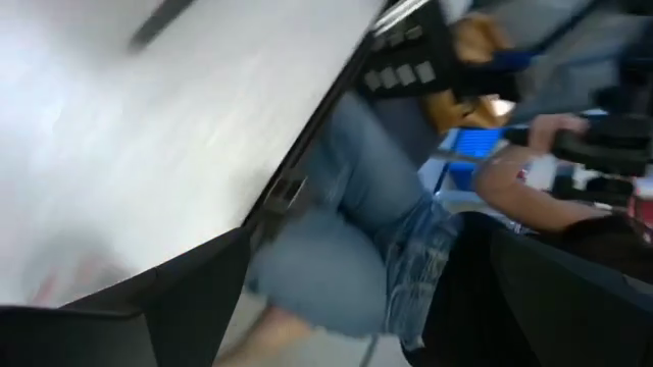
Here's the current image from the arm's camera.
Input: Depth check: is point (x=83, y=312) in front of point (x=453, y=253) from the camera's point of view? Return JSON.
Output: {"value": true}
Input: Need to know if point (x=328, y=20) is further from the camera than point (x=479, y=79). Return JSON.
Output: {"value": false}
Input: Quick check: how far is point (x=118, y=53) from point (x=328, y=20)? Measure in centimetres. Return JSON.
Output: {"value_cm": 26.3}
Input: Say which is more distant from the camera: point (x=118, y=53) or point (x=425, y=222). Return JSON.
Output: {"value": "point (x=425, y=222)"}
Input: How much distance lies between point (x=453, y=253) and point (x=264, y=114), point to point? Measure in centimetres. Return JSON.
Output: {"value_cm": 40.9}
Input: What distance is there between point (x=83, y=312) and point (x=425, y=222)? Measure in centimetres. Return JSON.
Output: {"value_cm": 60.7}
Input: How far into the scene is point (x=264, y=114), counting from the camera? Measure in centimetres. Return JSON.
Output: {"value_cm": 38.3}
